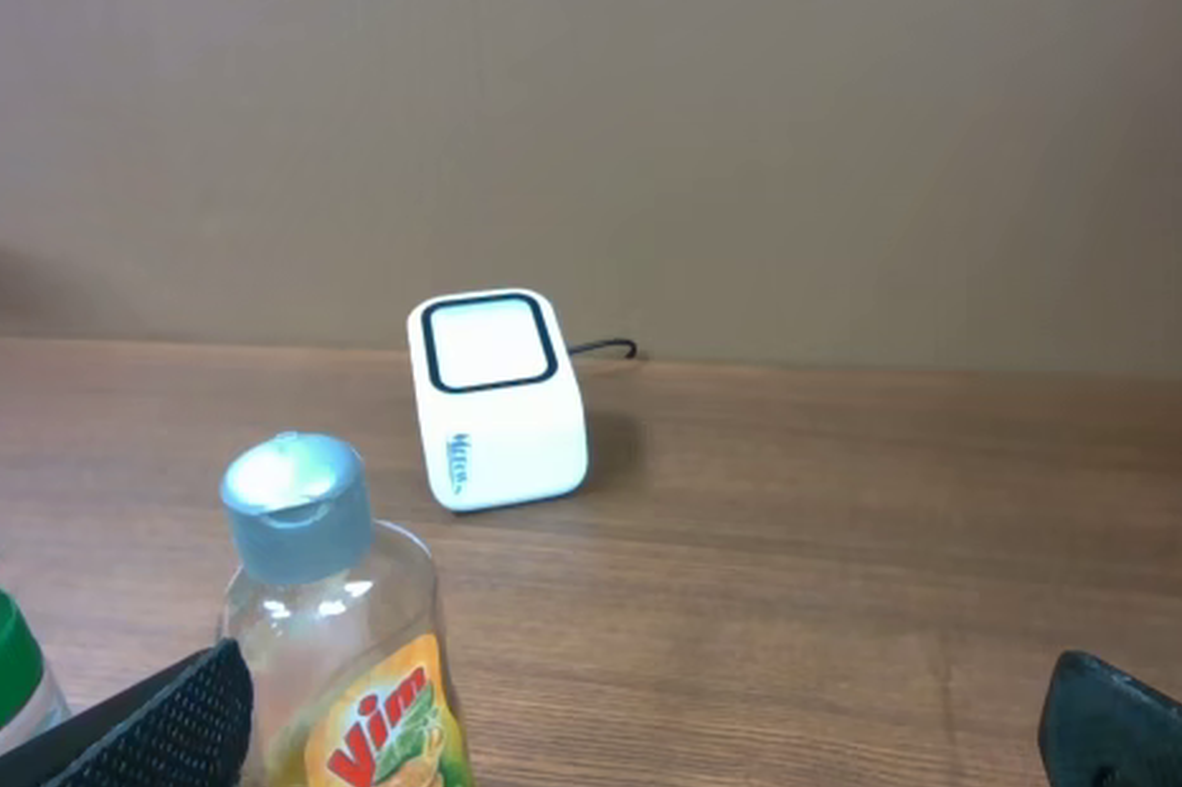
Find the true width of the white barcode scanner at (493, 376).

About 3 in.

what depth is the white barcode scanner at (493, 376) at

About 18 in.

